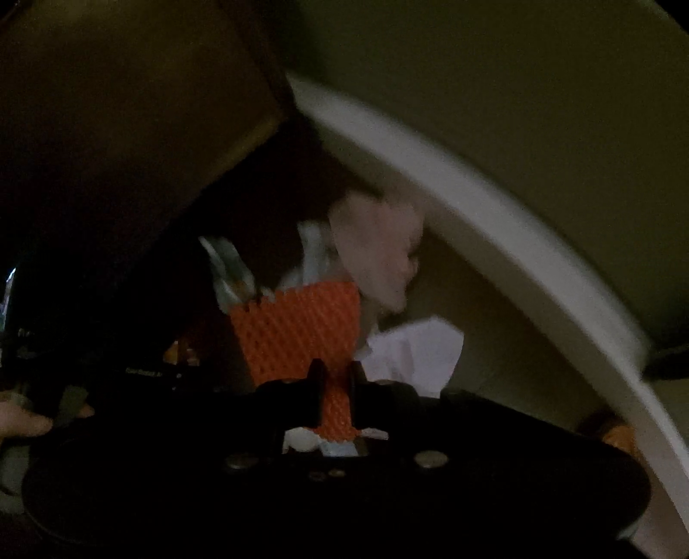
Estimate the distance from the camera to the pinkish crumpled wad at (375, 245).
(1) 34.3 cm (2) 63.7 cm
1
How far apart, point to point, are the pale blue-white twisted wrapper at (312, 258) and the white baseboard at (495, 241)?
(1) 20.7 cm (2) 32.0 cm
1
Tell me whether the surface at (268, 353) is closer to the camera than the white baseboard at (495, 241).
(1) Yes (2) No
1
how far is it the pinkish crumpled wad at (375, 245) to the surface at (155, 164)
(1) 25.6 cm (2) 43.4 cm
1
